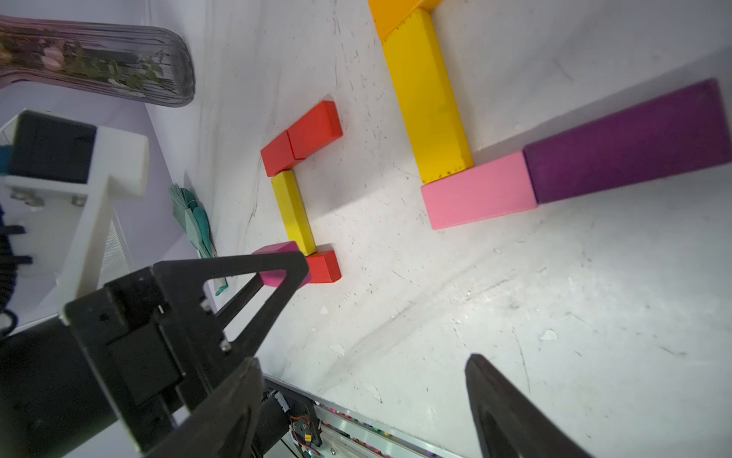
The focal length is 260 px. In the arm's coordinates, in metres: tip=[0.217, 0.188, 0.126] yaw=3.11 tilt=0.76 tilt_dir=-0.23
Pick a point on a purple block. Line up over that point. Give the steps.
Purple block: pixel (603, 153)
Going straight down, the gripper lands at: (477, 264)
Error right in the image ≈ 0.048 m
Error up in the image ≈ 0.071 m
Image right, in the arm's axes = (cos(yaw), sin(yaw)) = (cos(3.11), sin(3.11)) = (-1.000, 0.032)
Image up, in the arm's axes = (-sin(yaw), cos(yaw)) = (-0.032, -1.000)
Move = error right × image right + error up × image up = 0.048 × (-1.000, 0.032) + 0.071 × (-0.032, -1.000) = (-0.050, -0.069) m
Goal = tip + move = (0.217, 0.188) + (-0.050, -0.069) = (0.167, 0.119) m
Distance to move = √((-0.050)² + (-0.069)²) = 0.085 m
Lined up already (within 0.02 m)? 0.085 ≥ 0.02, so no
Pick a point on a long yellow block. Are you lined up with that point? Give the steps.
Long yellow block: pixel (413, 53)
Going straight down, the gripper lands at: (477, 264)
Error right in the image ≈ -0.048 m
Error up in the image ≈ 0.120 m
Image right, in the arm's axes = (cos(yaw), sin(yaw)) = (cos(3.11), sin(3.11)) = (-1.000, 0.032)
Image up, in the arm's axes = (-sin(yaw), cos(yaw)) = (-0.032, -1.000)
Move = error right × image right + error up × image up = -0.048 × (-1.000, 0.032) + 0.120 × (-0.032, -1.000) = (0.044, -0.122) m
Goal = tip + move = (0.217, 0.188) + (0.044, -0.122) = (0.261, 0.066) m
Distance to move = √(0.044² + (-0.122)²) = 0.130 m
Lined up (within 0.02 m)? 0.130 ≥ 0.02, so no
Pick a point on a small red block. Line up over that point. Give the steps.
Small red block: pixel (278, 158)
Going straight down, the gripper lands at: (477, 264)
Error right in the image ≈ -0.207 m
Error up in the image ≈ 0.052 m
Image right, in the arm's axes = (cos(yaw), sin(yaw)) = (cos(3.11), sin(3.11)) = (-1.000, 0.032)
Image up, in the arm's axes = (-sin(yaw), cos(yaw)) = (-0.032, -1.000)
Move = error right × image right + error up × image up = -0.207 × (-1.000, 0.032) + 0.052 × (-0.032, -1.000) = (0.205, -0.059) m
Goal = tip + move = (0.217, 0.188) + (0.205, -0.059) = (0.422, 0.129) m
Distance to move = √(0.205² + (-0.059)²) = 0.213 m
Lined up already (within 0.02 m)? 0.213 ≥ 0.02, so no
